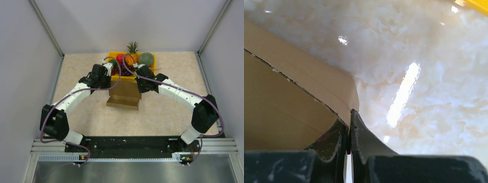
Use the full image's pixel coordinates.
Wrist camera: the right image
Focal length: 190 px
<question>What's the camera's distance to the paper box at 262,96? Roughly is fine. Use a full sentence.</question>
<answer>From the viewpoint of this photo, the paper box at 262,96 is 9 inches away.</answer>
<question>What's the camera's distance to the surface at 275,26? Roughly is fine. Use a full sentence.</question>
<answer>From the viewpoint of this photo, the surface at 275,26 is 10 inches away.</answer>
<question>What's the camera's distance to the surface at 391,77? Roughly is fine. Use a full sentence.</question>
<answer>From the viewpoint of this photo, the surface at 391,77 is 10 inches away.</answer>
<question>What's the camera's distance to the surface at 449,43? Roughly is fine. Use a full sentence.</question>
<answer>From the viewpoint of this photo, the surface at 449,43 is 10 inches away.</answer>
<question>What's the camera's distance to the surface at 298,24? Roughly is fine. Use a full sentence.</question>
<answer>From the viewpoint of this photo, the surface at 298,24 is 10 inches away.</answer>
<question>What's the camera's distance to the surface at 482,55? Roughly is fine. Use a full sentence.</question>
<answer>From the viewpoint of this photo, the surface at 482,55 is 10 inches away.</answer>
